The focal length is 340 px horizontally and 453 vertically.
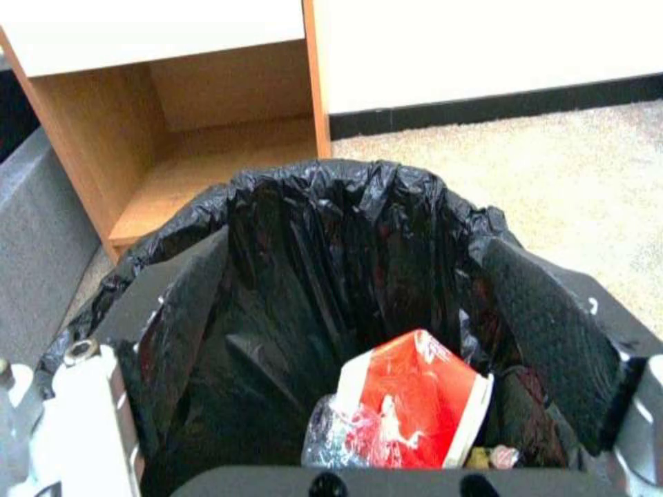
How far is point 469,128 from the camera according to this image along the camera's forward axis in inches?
31.85

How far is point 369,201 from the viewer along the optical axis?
0.764 feet

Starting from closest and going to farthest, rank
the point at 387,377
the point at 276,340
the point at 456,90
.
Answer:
the point at 387,377
the point at 276,340
the point at 456,90

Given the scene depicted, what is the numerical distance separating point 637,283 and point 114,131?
2.849 ft

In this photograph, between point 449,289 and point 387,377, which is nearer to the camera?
point 449,289

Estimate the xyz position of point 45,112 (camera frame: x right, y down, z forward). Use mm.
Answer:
(-390, -140, 456)

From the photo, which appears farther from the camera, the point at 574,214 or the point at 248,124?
the point at 248,124

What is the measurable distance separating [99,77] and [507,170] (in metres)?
0.776

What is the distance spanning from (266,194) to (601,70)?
888 millimetres

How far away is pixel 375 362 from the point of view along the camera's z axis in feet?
0.844

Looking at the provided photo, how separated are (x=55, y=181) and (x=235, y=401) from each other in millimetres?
495

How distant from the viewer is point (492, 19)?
2.312ft

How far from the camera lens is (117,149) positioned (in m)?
0.601

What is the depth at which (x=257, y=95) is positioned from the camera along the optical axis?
766 mm

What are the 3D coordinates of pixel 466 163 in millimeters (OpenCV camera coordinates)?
(293, -137, 726)

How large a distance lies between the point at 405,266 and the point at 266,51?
2.007 feet

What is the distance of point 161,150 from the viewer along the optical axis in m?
0.738

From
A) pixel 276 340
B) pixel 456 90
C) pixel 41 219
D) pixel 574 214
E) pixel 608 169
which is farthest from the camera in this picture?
pixel 456 90

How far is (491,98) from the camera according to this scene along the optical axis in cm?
79.2

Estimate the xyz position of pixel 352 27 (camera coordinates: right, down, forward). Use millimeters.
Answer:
(46, -349, 707)

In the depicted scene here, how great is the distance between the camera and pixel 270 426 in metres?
0.292

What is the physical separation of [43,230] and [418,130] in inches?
29.70

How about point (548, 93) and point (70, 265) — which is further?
point (548, 93)
